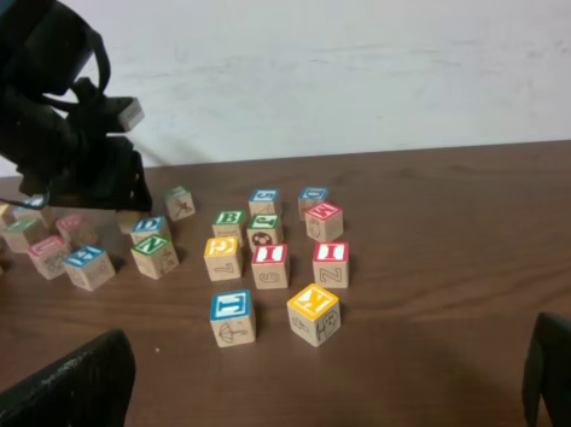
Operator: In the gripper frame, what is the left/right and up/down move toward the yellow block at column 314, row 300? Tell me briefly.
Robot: You'd move 0.7 centimetres to the left and 11.6 centimetres down.
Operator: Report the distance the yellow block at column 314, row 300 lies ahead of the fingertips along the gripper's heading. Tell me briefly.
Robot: Roughly 17.8 centimetres.
